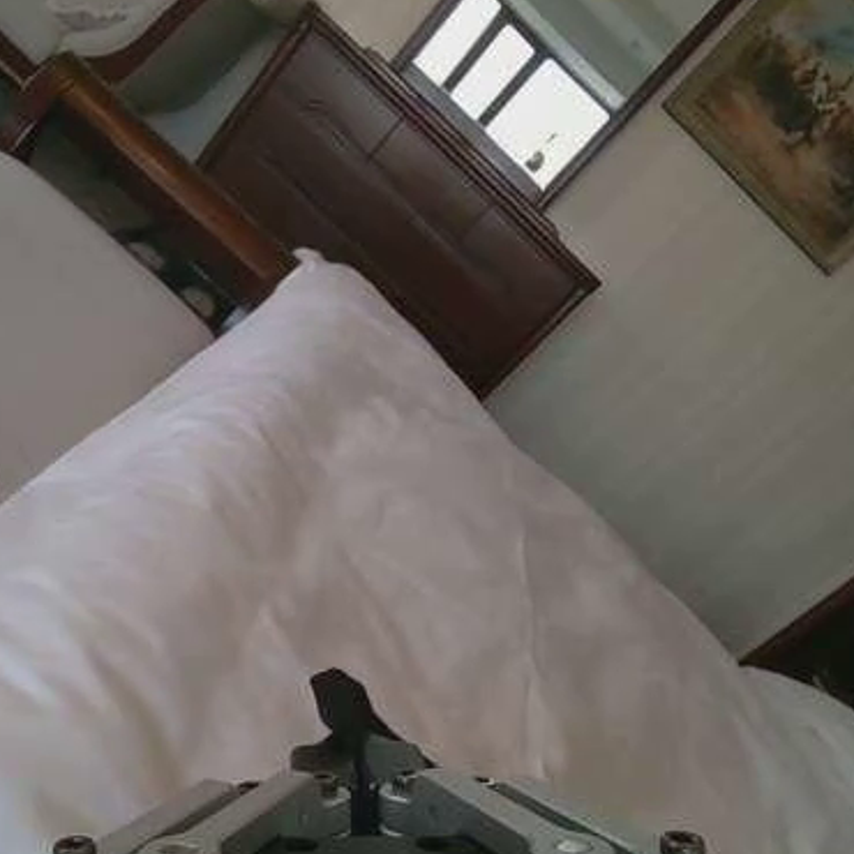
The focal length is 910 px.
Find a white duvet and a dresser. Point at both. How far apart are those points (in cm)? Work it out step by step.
White duvet: at (308, 504), depth: about 66.9 cm
Dresser: at (338, 158), depth: about 267.0 cm
Gap in the image plane: about 112.9 cm
Depth gap = 267.0 - 66.9 = 200.1 cm
Distance = sqrt(gap in the image plane^2 + depth gap^2) = sqrt(112.9^2 + 200.1^2) = 229.8 cm
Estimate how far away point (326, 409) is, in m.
0.854
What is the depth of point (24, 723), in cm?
33.3
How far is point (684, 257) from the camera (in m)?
3.064
